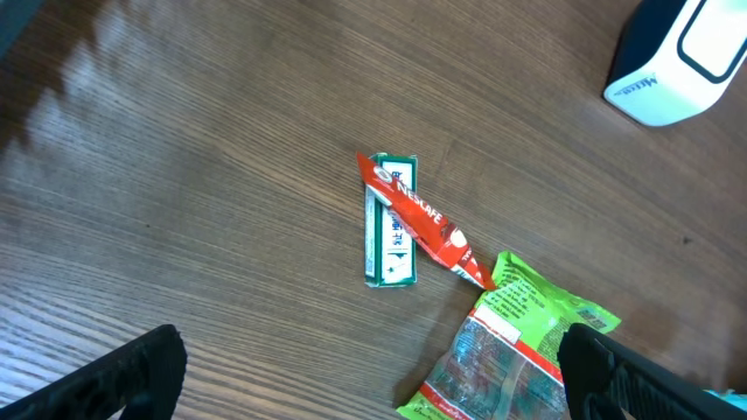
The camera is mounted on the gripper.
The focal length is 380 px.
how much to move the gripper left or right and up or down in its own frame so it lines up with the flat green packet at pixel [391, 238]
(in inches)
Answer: Go 0.5 inches right and 2.6 inches down.
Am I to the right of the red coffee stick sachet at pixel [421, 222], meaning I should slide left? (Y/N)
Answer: N
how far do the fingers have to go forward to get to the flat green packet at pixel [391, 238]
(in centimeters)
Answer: 16.5 centimeters or so.
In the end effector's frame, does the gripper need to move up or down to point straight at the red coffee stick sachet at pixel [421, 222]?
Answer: Move down.
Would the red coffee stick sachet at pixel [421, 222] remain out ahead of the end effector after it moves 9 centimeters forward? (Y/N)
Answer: Y
